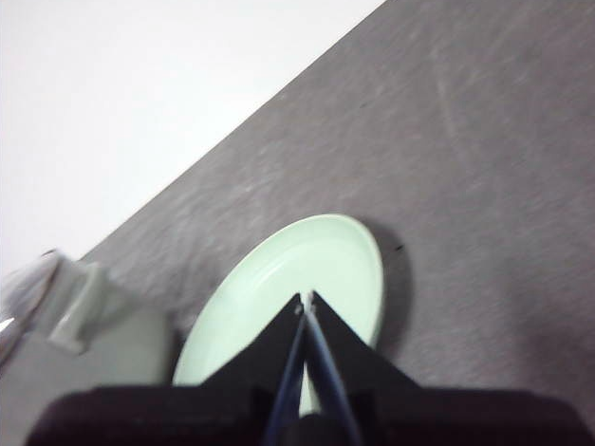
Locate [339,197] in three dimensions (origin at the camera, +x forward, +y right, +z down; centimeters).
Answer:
(40.0, 3.9, -2.4)

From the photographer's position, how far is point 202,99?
30.70 inches

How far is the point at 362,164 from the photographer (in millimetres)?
407

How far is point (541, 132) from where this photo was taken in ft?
0.907

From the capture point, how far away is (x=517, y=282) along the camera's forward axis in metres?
0.224

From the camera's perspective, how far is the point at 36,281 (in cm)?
42.4

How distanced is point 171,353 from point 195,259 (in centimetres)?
16.9

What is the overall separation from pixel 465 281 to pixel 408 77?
0.283 meters

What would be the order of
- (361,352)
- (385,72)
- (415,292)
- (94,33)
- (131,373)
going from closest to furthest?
(361,352)
(415,292)
(131,373)
(385,72)
(94,33)

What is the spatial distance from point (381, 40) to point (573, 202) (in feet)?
1.394

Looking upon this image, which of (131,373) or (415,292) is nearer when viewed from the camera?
(415,292)

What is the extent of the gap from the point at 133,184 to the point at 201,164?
0.178 m

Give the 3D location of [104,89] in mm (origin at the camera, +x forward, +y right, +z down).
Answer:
(770, -341, -237)

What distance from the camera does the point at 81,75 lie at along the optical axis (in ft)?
2.481

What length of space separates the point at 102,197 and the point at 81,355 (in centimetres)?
67.2

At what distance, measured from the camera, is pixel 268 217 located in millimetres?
477

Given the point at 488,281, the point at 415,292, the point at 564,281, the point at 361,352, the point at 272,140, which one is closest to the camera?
the point at 361,352

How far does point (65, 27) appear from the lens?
708 mm

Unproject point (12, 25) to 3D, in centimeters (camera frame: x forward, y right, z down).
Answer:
(70.9, -46.8, -32.6)

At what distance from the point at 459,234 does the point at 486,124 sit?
0.102 meters

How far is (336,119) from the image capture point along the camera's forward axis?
0.520 m

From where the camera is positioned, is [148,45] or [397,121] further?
[148,45]

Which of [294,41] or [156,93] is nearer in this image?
[294,41]
